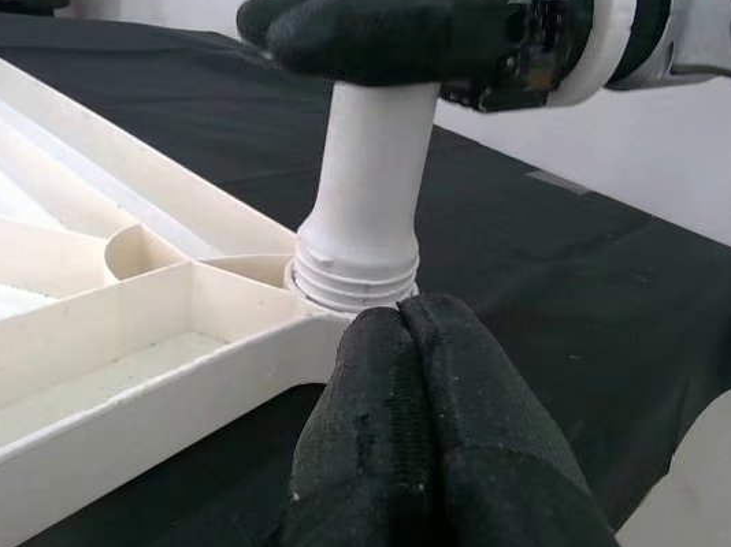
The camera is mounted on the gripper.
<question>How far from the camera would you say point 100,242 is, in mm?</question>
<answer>237 mm.</answer>
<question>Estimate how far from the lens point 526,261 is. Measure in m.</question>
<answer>0.401 m.</answer>
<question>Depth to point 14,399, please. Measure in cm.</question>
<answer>19.7 cm.</answer>
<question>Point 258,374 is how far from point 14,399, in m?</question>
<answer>0.084 m.</answer>
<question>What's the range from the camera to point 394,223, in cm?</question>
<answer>21.2 cm.</answer>
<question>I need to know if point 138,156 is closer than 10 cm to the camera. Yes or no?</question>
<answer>No.</answer>
